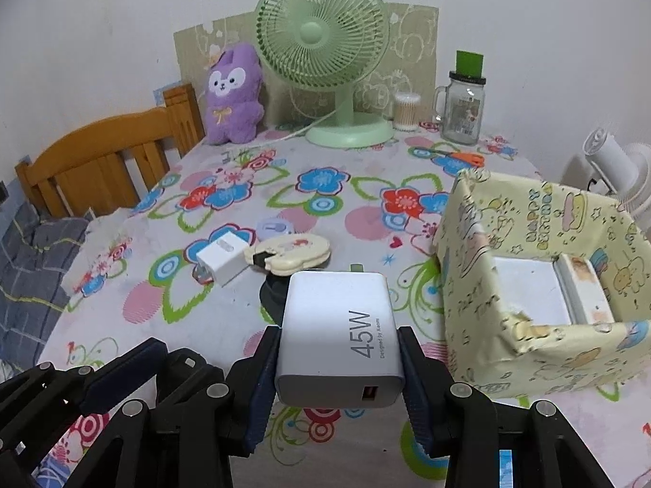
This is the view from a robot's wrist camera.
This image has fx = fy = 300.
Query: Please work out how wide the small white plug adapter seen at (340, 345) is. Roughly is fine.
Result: 4 centimetres
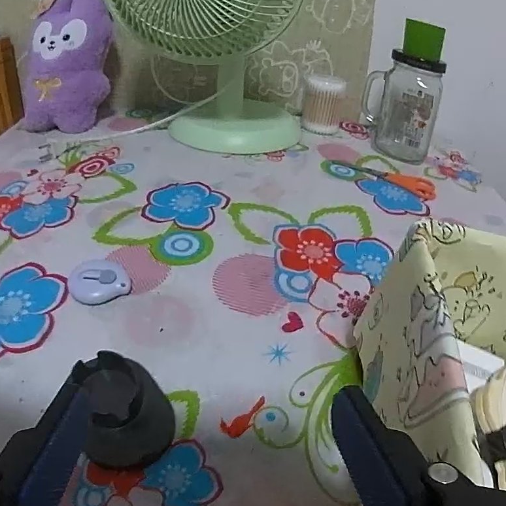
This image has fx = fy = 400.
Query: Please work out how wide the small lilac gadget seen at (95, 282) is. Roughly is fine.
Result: 4 centimetres
